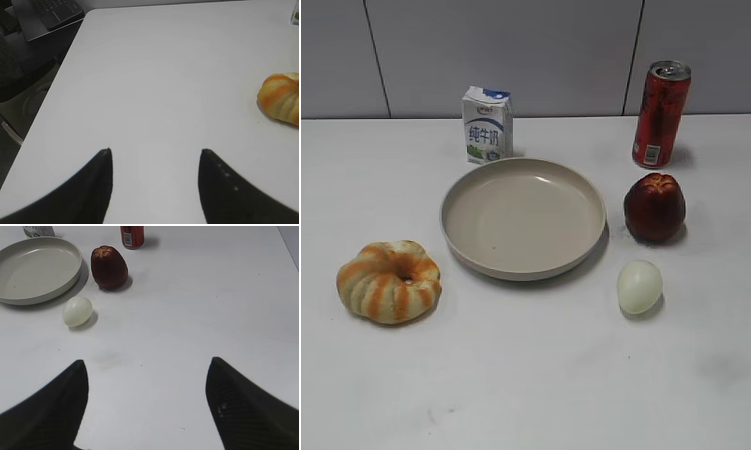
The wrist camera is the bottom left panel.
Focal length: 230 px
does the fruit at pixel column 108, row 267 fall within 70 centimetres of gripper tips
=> yes
